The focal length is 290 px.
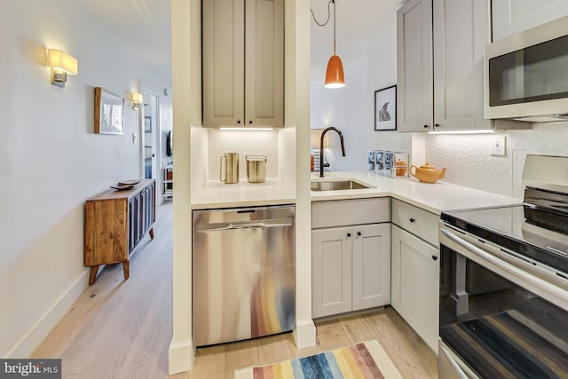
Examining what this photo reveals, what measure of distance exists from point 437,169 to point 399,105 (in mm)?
584

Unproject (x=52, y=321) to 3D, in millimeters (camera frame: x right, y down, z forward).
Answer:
(-1548, 885, 1936)

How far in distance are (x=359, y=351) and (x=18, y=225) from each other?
2.11 metres

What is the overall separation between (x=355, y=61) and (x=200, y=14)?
113 inches

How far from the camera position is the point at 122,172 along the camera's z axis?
11.5ft

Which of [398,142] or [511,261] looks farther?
[398,142]

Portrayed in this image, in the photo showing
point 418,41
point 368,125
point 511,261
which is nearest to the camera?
point 511,261

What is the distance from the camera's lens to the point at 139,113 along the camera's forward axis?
4254mm

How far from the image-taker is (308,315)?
1781 millimetres

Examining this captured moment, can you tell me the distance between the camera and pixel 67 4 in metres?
2.20

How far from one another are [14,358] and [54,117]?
152cm

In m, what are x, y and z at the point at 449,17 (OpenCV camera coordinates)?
(1.02, -1.06, 1.79)

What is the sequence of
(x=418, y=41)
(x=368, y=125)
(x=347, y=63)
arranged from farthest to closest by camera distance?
(x=347, y=63) → (x=368, y=125) → (x=418, y=41)

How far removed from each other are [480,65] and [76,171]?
2967 millimetres

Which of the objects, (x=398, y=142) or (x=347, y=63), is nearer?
(x=398, y=142)

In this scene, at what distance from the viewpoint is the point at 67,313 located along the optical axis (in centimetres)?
211

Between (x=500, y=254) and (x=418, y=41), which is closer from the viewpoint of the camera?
(x=500, y=254)

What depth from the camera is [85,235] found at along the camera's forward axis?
99.3 inches

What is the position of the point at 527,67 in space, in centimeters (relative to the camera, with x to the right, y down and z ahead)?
(104, -52, 124)

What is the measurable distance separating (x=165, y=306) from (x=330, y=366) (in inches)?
51.2

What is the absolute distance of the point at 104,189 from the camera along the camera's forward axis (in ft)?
9.74

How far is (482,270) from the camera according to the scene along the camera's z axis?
3.94 ft

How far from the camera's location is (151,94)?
5.09 metres
